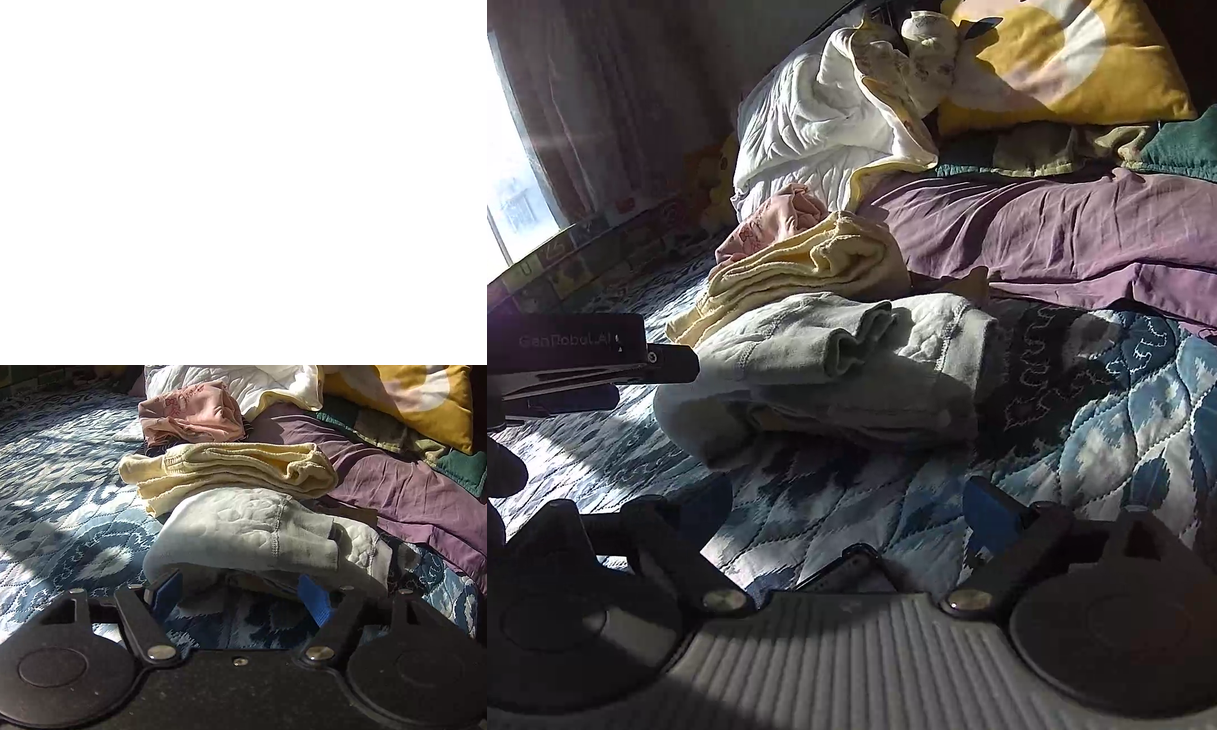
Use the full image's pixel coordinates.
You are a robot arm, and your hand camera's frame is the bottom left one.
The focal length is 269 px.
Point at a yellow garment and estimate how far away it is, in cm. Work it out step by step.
Position in the image: (230, 471)
Edge pixels: (135, 485), (329, 461)
Size in the image = sqrt((329 - 135)^2 + (485 - 461)^2) = 195 px
Physical size ≈ 23.8 cm
Distance from the camera = focal length * physical size / size in the image = 269 * 23.8 / 195 = 32.8 cm
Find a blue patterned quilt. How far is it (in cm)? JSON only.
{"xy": [42, 497], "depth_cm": 38.8}
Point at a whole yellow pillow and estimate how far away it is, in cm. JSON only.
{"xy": [413, 370], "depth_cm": 41.5}
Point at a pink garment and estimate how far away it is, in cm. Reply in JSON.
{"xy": [190, 414], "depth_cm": 49.9}
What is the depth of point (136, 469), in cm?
32.9
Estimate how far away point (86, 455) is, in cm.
53.0
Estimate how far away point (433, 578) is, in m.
0.302
